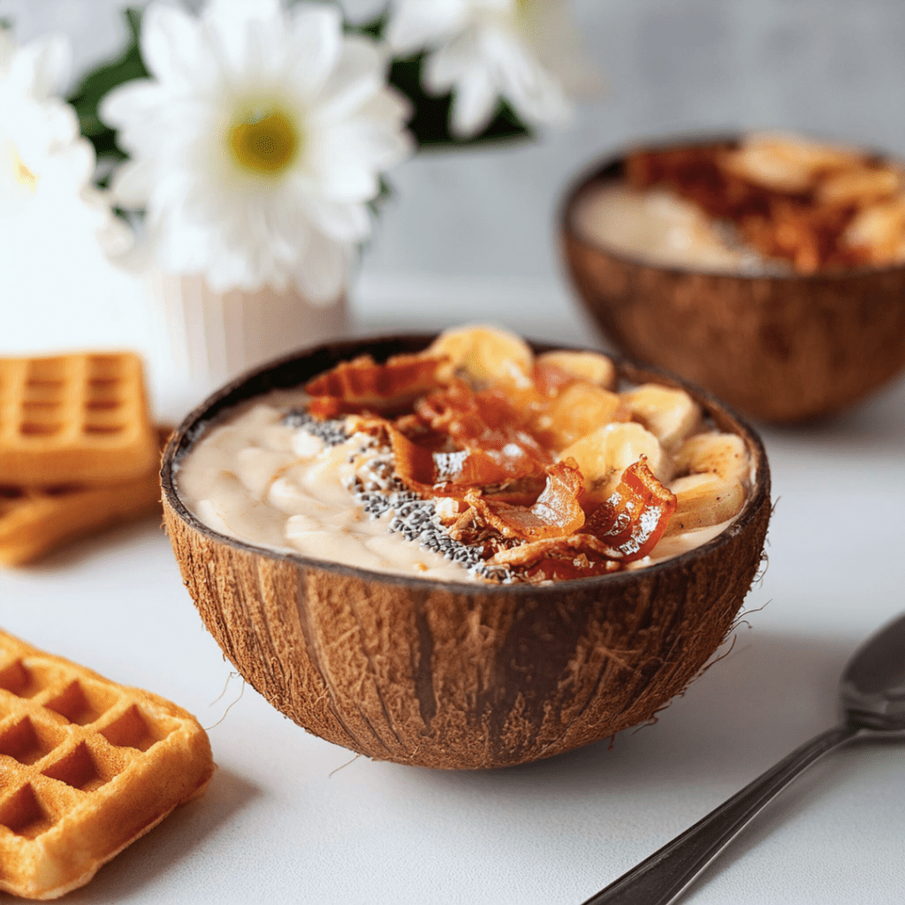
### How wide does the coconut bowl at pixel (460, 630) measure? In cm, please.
10.8

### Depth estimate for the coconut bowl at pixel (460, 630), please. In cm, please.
35.2

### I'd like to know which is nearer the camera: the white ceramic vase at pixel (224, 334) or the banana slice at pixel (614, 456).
banana slice

